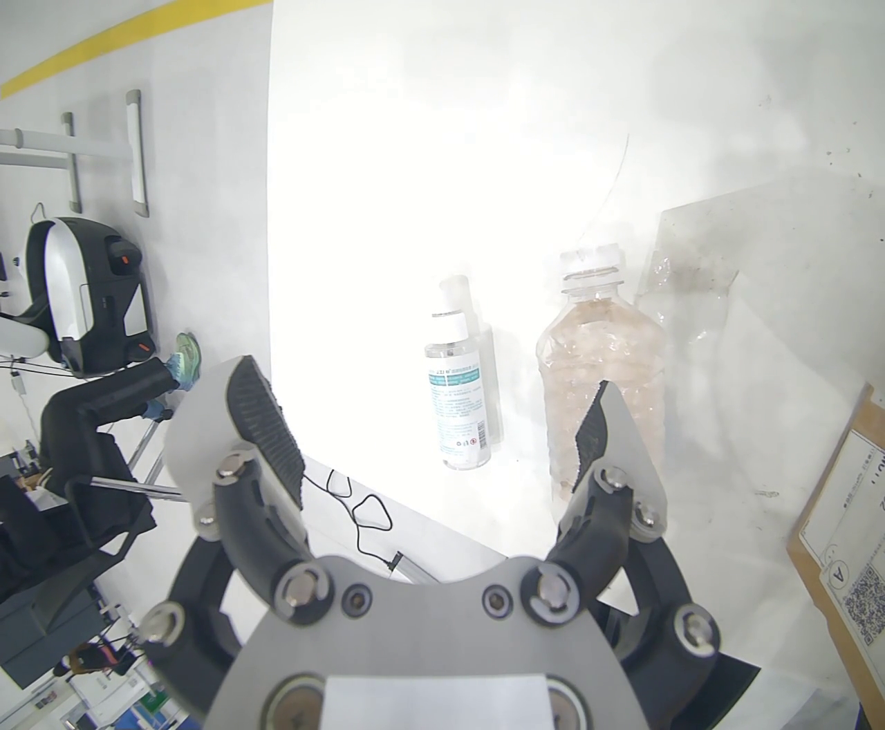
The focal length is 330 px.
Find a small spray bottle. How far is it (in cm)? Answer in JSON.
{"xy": [453, 356], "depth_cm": 22.9}
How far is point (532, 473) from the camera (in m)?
0.26
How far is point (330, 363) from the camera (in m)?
0.32
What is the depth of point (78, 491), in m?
1.00
